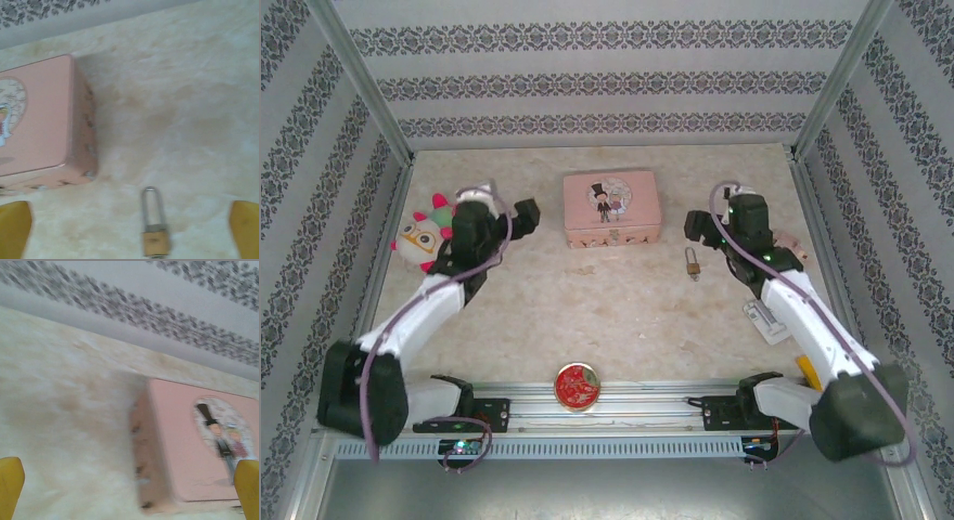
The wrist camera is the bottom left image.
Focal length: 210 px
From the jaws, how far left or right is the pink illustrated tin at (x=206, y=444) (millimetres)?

Right by 105 mm

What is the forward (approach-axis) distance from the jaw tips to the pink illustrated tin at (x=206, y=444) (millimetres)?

157 mm

